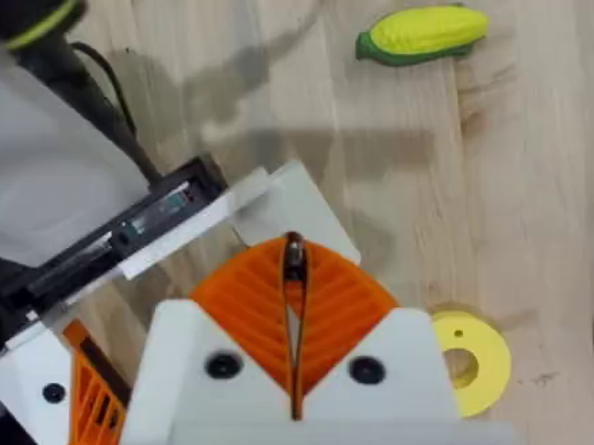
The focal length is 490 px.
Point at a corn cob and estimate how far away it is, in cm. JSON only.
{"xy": [423, 33], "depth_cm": 33.3}
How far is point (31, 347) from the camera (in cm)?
22.0
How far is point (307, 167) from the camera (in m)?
0.38
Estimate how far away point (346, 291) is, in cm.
16.7
